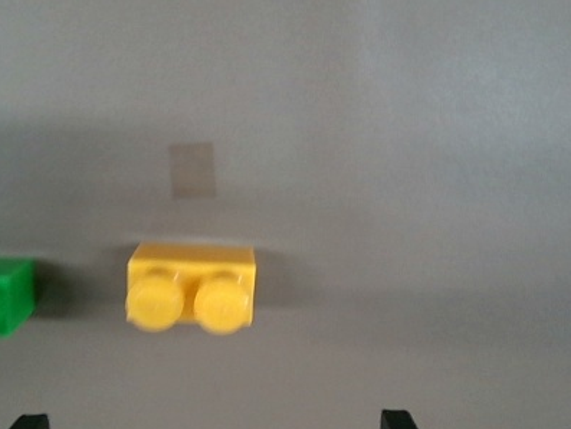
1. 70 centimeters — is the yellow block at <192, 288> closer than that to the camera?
Yes
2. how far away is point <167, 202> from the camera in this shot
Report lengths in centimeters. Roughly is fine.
Its depth is about 30 centimeters.
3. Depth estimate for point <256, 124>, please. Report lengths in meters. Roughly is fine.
It's about 0.30 meters away.
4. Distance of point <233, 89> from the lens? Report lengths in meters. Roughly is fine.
It's roughly 0.29 meters from the lens.
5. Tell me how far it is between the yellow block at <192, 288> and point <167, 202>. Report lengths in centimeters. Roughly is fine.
Close to 5 centimeters.
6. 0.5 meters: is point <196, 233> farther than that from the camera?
No
